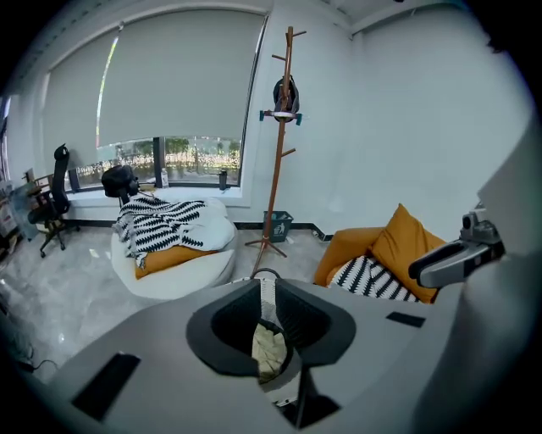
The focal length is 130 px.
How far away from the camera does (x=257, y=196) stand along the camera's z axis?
49.68 inches

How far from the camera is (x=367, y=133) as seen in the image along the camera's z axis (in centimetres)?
88.8

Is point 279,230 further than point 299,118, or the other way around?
point 279,230

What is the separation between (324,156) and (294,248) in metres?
1.01

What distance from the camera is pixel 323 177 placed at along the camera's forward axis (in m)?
1.30

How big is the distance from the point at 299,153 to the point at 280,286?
1.28 m

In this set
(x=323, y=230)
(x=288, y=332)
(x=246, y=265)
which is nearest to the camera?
(x=288, y=332)

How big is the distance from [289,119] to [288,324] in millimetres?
811

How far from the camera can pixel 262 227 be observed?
4.729ft

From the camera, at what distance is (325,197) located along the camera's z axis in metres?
1.43

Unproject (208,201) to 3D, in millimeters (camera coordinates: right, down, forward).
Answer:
(-438, -121, 893)

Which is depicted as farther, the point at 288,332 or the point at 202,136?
the point at 202,136

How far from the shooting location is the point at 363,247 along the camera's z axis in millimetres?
623

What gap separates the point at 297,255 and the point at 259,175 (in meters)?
0.84

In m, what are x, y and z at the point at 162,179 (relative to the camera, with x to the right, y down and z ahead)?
(-1.096, -0.399, 1.075)

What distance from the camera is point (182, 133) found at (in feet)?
3.15

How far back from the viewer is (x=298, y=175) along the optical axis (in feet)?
4.08

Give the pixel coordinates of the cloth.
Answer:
(268, 349)
